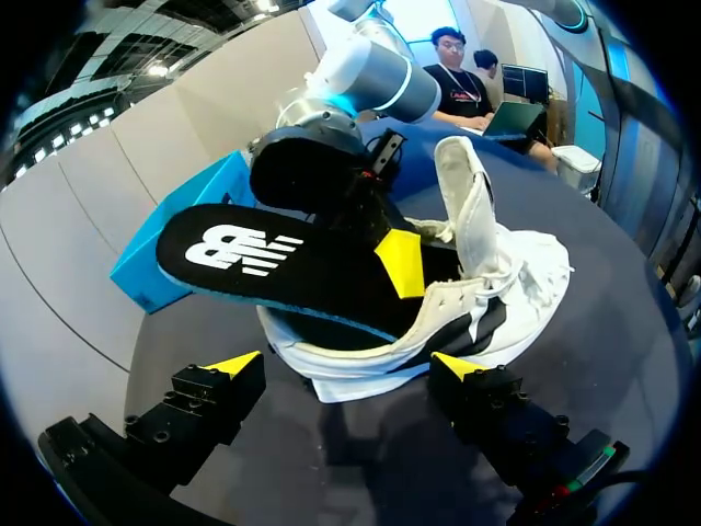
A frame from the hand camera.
Please tell me whether point (221, 152) or point (404, 414) is farther from the camera. Return JSON.
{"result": "point (221, 152)"}
Where along the depth axis is point (302, 276), counting from the camera? (Unit: centimeters) Return JSON.
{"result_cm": 11.2}
Point (302, 276) to point (375, 90), how far? (Unit: centimeters) Return JSON.
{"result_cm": 23.0}
